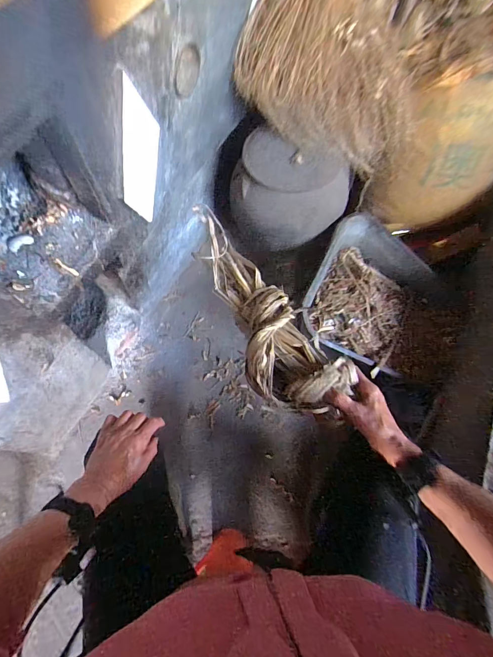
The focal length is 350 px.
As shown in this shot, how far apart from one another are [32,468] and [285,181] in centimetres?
95.6

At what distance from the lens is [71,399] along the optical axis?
87.2cm

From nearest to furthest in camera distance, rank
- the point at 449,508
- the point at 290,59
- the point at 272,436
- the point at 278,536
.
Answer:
1. the point at 449,508
2. the point at 290,59
3. the point at 278,536
4. the point at 272,436

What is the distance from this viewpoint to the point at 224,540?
86.3 cm

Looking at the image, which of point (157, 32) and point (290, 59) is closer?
point (157, 32)

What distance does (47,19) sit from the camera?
0.347 m

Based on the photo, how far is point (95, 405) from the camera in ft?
3.184

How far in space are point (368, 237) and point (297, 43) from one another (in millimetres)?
541

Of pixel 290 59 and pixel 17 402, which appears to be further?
pixel 290 59

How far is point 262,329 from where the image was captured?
0.581m

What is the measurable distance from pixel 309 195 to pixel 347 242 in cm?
23.7

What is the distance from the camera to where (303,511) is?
861 mm

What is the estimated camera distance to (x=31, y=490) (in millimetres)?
882

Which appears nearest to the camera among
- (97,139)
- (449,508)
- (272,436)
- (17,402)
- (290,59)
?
(449,508)

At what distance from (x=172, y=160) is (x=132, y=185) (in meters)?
0.158

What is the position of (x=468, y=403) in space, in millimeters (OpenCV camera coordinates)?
(493, 165, 807)

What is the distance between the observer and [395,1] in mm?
810

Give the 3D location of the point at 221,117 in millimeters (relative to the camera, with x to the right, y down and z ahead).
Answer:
(-62, -523, 856)

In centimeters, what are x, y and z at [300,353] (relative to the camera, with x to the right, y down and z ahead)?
(8.9, 4.1, 59.6)

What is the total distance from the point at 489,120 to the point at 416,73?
220mm

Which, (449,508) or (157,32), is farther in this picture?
(157,32)

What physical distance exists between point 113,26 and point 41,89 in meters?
0.123

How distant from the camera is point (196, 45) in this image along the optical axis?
62.2 cm
